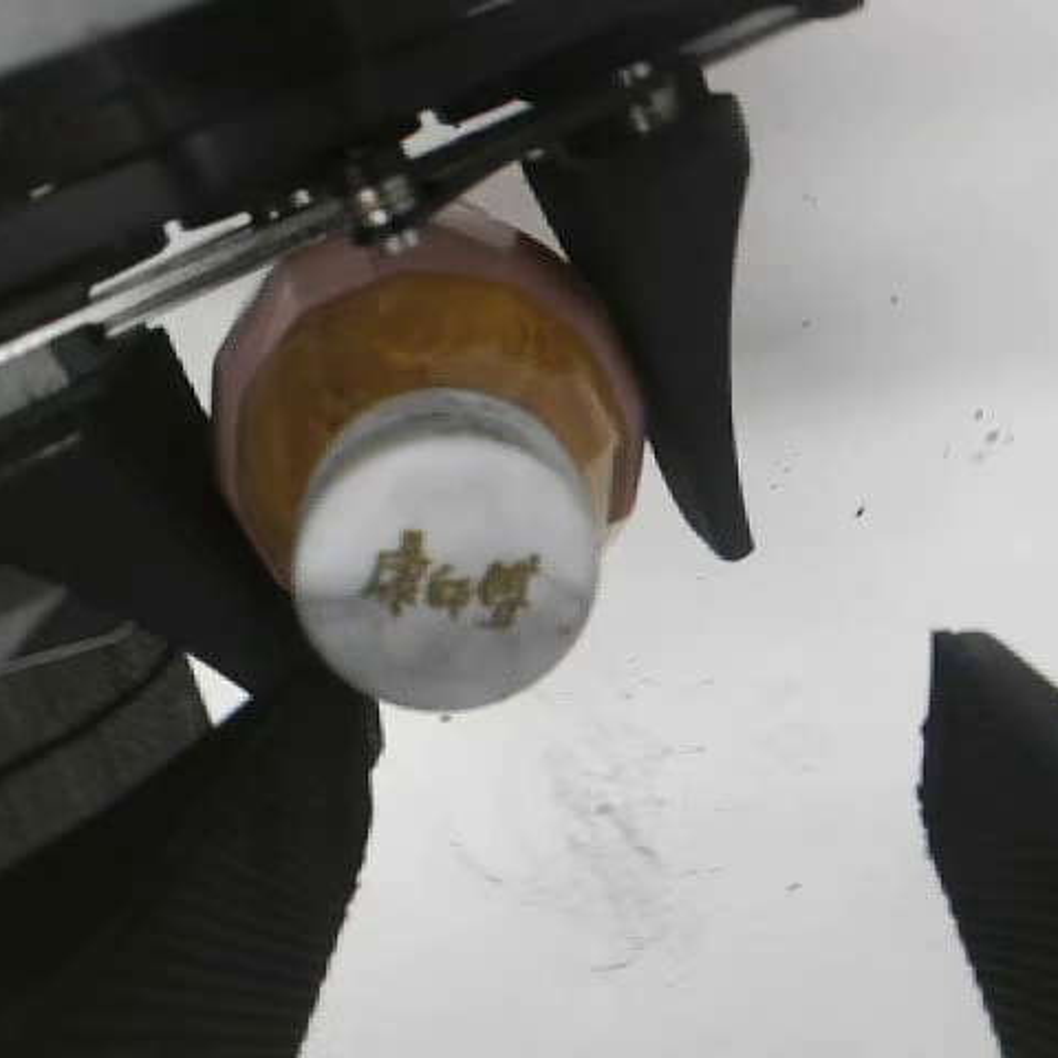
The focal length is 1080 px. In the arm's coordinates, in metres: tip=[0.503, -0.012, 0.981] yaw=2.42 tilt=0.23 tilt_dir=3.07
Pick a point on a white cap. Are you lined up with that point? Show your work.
White cap: pixel (448, 549)
Where the gripper would land: (509, 378)
Offset right in the picture ≈ -0.022 m
Offset up in the picture ≈ 0.023 m (as if seen from straight overhead; perspective puts the point's pixel below the landing spot)
Picture right, in the arm's axes = (cos(yaw), sin(yaw)) = (cos(2.42), sin(2.42)) = (-0.751, 0.661)
Picture up, in the arm's axes = (-sin(yaw), cos(yaw)) = (-0.661, -0.751)
Move = offset right × picture right + offset up × picture up = -0.022 × (-0.751, 0.661) + 0.023 × (-0.661, -0.751) = (0.001, -0.032) m
Target = tip + move = (0.503, -0.012) + (0.001, -0.032) = (0.504, -0.044) m
Length of the move = √(0.001² + (-0.032)²) = 0.032 m
Lined up (within 0.02 m)? 0.032 ≥ 0.02, so no
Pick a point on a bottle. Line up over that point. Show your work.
Bottle: pixel (428, 406)
Where the gripper would land: (509, 378)
Offset right in the picture ≈ -0.022 m
Offset up in the picture ≈ 0.036 m (as if seen from straight overhead; perspective puts the point's pixel below the landing spot)
Picture right, in the arm's axes = (cos(yaw), sin(yaw)) = (cos(2.42), sin(2.42)) = (-0.751, 0.661)
Picture up, in the arm's axes = (-sin(yaw), cos(yaw)) = (-0.661, -0.751)
Move = offset right × picture right + offset up × picture up = -0.022 × (-0.751, 0.661) + 0.036 × (-0.661, -0.751) = (-0.007, -0.042) m
Target = tip + move = (0.503, -0.012) + (-0.007, -0.042) = (0.496, -0.054) m
Length of the move = √((-0.007)² + (-0.042)²) = 0.043 m
Lined up before the move (within 0.02 m)? 0.043 ≥ 0.02, so no
